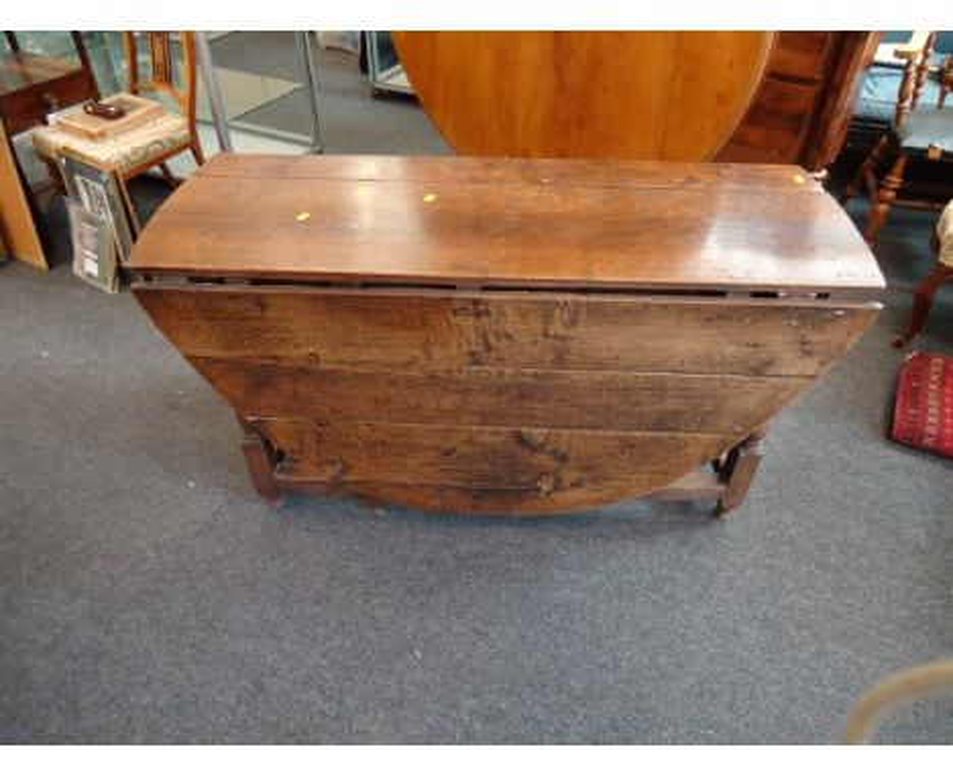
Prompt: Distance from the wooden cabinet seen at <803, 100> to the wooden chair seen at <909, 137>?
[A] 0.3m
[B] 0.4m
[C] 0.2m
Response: B

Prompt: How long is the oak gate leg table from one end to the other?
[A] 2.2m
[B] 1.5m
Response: B

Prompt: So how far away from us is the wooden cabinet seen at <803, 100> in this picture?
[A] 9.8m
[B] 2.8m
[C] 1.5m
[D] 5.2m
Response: B

